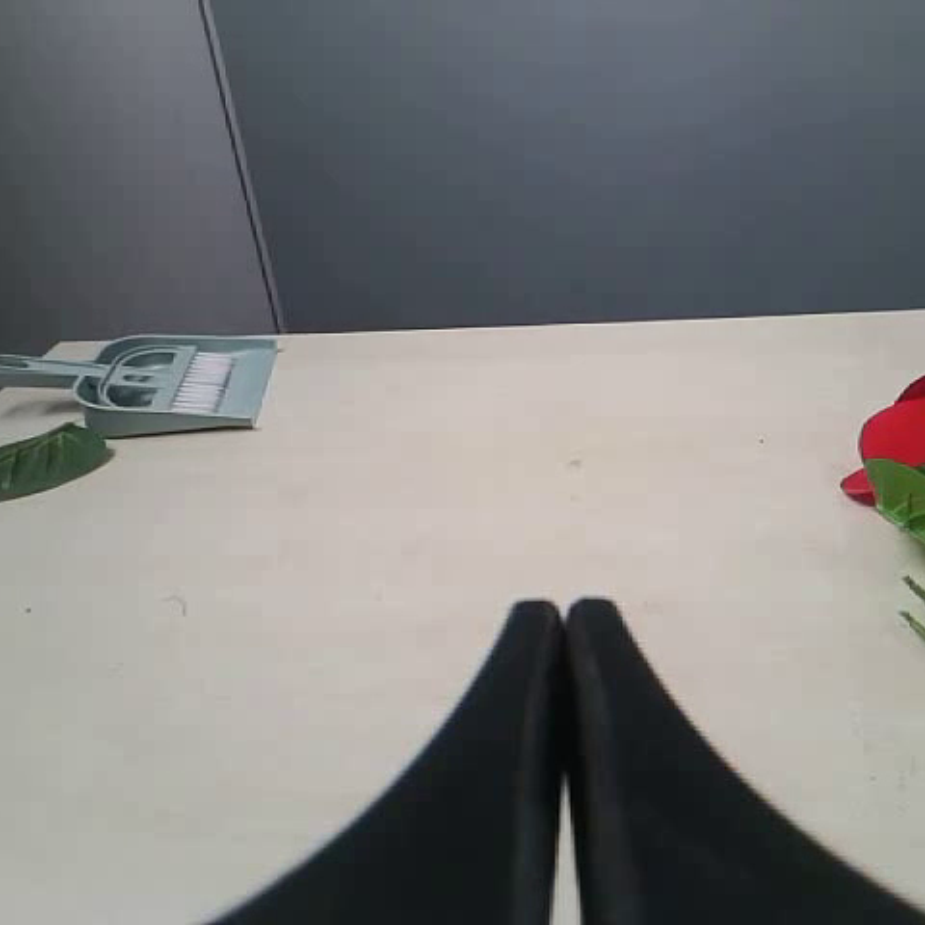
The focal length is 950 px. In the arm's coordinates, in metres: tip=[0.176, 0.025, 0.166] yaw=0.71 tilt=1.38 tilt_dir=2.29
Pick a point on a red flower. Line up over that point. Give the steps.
Red flower: at (914, 428)
Going straight down, the gripper lands: below the image
Offset right in the image ≈ 0.169 m
Offset up in the image ≈ 0.308 m
Image right, in the arm's axes = (cos(yaw), sin(yaw)) = (cos(0.71), sin(0.71)) = (0.758, 0.652)
Image up, in the arm's axes = (-sin(yaw), cos(yaw)) = (-0.652, 0.758)
Move = offset right × image right + offset up × image up = 0.169 × (0.758, 0.652) + 0.308 × (-0.652, 0.758) = (-0.073, 0.344) m
Goal = tip + move = (0.176, 0.025) + (-0.073, 0.344) = (0.103, 0.369) m
Length of the move = √((-0.073)² + 0.344²) = 0.352 m
Lined up already (within 0.02 m)? 0.352 ≥ 0.02, so no
